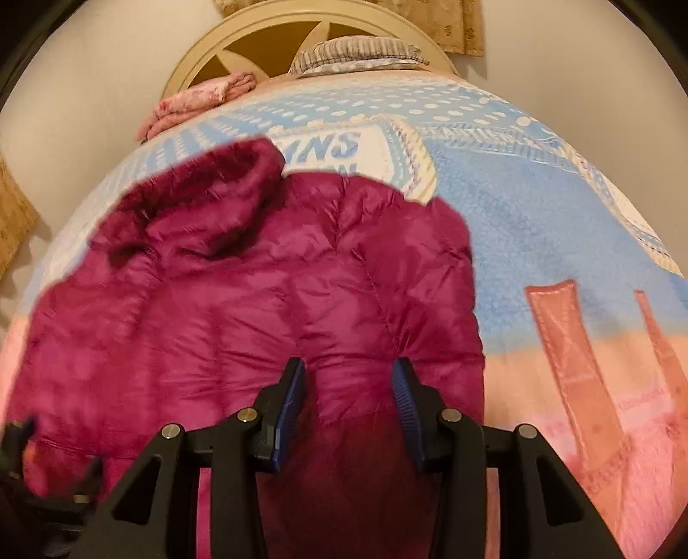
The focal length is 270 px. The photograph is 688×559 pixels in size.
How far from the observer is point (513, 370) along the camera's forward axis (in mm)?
123

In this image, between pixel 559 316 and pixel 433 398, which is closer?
pixel 433 398

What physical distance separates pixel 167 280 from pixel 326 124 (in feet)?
1.134

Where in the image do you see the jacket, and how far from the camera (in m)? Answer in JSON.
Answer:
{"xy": [258, 292], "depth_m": 0.147}

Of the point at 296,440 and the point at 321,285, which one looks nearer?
the point at 296,440

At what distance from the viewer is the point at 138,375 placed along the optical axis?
0.123 m

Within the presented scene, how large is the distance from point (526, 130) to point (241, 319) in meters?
0.525

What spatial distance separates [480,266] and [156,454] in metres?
0.198

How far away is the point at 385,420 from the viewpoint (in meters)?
0.096

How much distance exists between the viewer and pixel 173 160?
1.405 ft

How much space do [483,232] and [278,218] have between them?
0.520 ft

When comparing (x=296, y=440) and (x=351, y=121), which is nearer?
(x=296, y=440)

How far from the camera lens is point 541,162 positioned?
0.829 feet

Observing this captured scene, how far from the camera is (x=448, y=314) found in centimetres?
10.9

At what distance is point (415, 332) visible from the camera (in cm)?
11.2

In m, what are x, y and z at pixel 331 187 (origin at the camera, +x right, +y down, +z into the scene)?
(-0.013, -0.088, 0.201)

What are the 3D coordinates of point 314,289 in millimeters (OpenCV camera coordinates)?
(-18, -3, 140)

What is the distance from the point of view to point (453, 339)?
0.339ft
